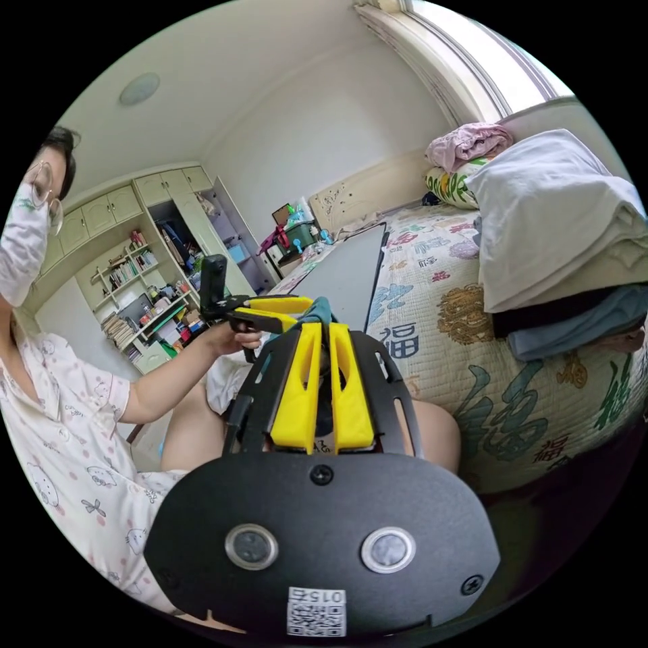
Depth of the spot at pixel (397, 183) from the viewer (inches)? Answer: About 97.8 inches
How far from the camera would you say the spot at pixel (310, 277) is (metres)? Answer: About 1.501 metres
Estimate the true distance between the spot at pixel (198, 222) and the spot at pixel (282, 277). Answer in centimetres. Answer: About 240.1 centimetres
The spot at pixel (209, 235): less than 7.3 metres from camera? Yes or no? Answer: Yes
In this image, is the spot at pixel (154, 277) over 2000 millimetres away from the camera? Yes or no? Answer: Yes
